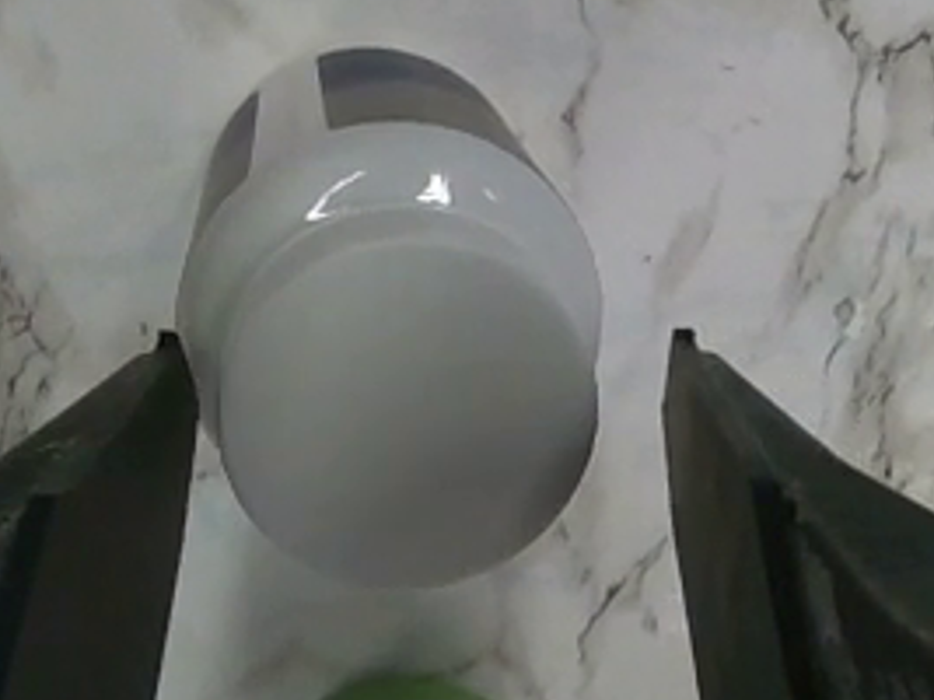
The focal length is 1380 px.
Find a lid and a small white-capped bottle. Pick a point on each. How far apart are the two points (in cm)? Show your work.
Lid: at (407, 425), depth ≈ 13.7 cm
Small white-capped bottle: at (390, 309), depth ≈ 13.4 cm
Difference in the image plane ≈ 1.2 cm
Depth difference = 13.7 - 13.4 = 0.3 cm
Total distance = sqrt(difference in the image plane^2 + depth difference^2) = sqrt(1.2^2 + 0.3^2) = 1.2 cm
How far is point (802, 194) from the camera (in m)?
0.231
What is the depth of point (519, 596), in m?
0.244
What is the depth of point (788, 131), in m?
0.228
